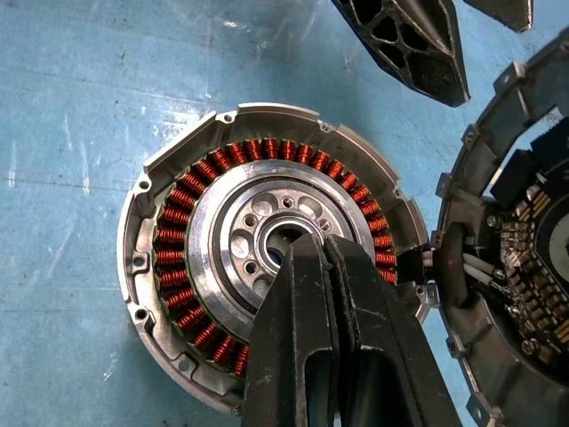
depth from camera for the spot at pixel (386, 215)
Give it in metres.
0.13 metres
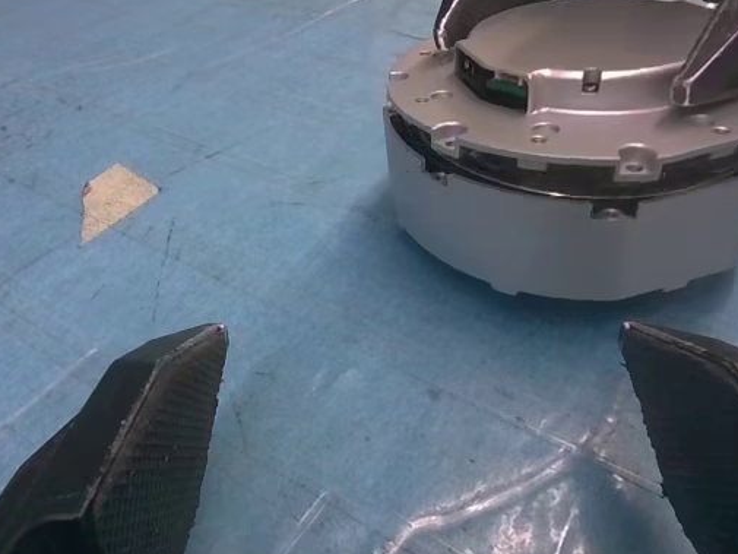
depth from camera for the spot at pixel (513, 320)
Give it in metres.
0.13 metres
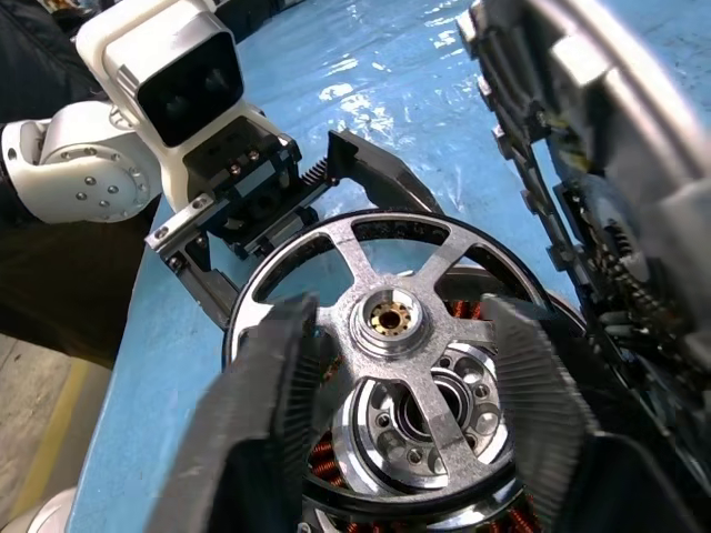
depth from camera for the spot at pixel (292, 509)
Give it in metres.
0.07 metres
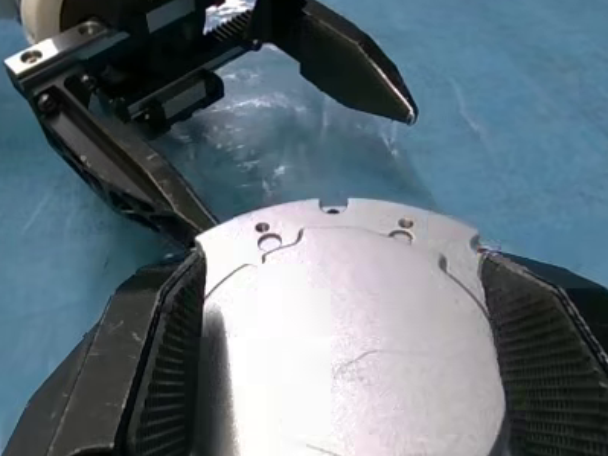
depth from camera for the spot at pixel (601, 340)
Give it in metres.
0.07 metres
